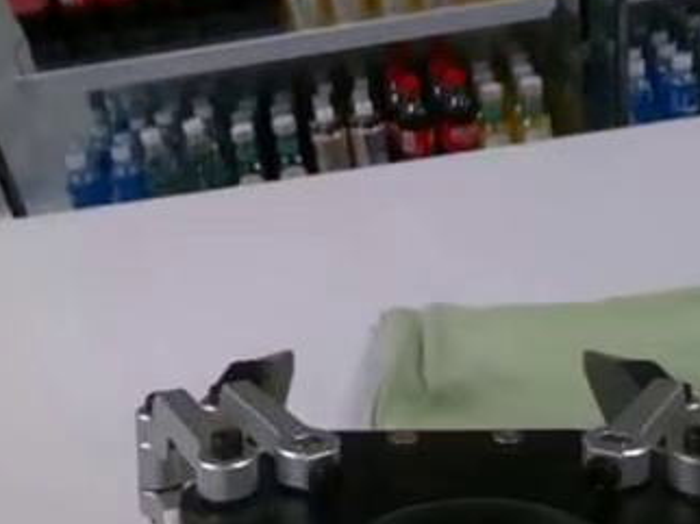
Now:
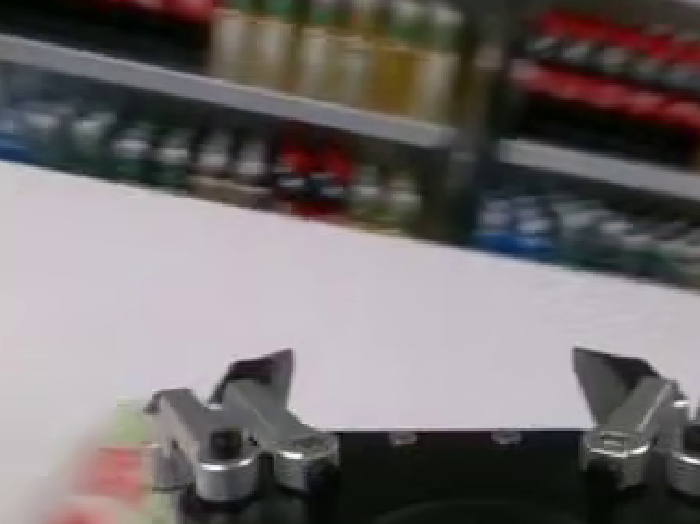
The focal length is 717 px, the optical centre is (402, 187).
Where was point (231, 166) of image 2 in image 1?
[344, 113]
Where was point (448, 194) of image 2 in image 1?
[574, 62]
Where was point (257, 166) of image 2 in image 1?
[368, 105]
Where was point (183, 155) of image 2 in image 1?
[291, 121]
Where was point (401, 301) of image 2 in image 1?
[616, 216]
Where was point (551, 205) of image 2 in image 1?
[693, 32]
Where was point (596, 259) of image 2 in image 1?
out of view
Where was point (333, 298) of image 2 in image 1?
[538, 241]
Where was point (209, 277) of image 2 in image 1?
[388, 264]
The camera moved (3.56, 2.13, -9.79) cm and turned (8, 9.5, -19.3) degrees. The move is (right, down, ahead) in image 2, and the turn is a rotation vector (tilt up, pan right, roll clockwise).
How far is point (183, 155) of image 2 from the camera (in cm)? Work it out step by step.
Same point in image 1: (291, 121)
Lens distortion: small
With the camera's turn undone = (291, 121) rotated by (-8, -9.5, 19.3) degrees = (181, 165)
Parallax in y = 165 - 155 = 10 px
Pixels from centre = 165 - 187 = -22 px
Depth = (focal length * move down - pixels from centre * move ahead) / parallax = (717 * 2.13 - (-22) * (-9.79)) / 10 = (1527.21 - 215.38) / 10 = 1311.83 / 10 = 131.2 cm
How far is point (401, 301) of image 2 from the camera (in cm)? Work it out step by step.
Same point in image 1: (616, 216)
Lens distortion: small
With the camera's turn undone = (616, 216) rotated by (-8, -9.5, 19.3) degrees = (459, 362)
Parallax in y = 362 - 301 = 61 px
Pixels from centre = 362 - 187 = 175 px
Depth = (focal length * move down - pixels from centre * move ahead) / parallax = (717 * 2.13 - 175 * (-9.79)) / 61 = (1527.21 - (-1713.25)) / 61 = 3240.46 / 61 = 53.1 cm
